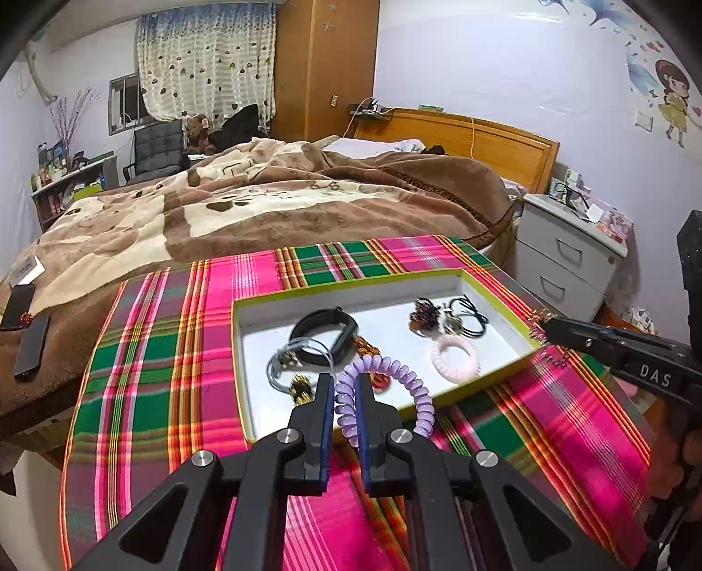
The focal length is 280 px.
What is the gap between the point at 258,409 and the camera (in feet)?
0.633

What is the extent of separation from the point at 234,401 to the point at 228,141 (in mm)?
2352

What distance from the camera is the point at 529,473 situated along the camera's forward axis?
0.491ft

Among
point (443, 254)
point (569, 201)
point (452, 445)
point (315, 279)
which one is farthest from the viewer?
point (569, 201)

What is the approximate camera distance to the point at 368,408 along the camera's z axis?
91mm

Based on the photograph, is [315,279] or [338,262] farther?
[338,262]

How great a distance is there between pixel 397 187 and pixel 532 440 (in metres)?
0.932

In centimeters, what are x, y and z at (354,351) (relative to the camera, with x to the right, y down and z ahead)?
(0.3, 6.1, 25.2)

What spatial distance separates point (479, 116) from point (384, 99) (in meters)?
0.848

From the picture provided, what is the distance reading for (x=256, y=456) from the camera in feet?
0.213

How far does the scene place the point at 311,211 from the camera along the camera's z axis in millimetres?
711

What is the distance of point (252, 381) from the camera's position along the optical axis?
0.705 ft

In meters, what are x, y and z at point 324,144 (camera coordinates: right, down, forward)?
(-0.180, -0.985, 1.754)

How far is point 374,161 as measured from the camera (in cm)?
120.0

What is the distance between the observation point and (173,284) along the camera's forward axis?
12.69 inches

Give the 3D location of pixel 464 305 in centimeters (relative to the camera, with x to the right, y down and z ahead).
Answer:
(13.9, 2.3, 31.9)

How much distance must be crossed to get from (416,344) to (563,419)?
178 millimetres

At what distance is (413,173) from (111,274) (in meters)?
0.998

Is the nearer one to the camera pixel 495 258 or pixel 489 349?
pixel 489 349

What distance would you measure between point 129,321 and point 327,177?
97.9 centimetres

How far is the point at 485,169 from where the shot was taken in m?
0.823

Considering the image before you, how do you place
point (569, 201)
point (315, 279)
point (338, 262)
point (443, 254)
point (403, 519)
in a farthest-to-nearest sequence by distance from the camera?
point (569, 201) > point (443, 254) > point (338, 262) > point (315, 279) > point (403, 519)

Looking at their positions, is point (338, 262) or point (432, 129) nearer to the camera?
point (338, 262)
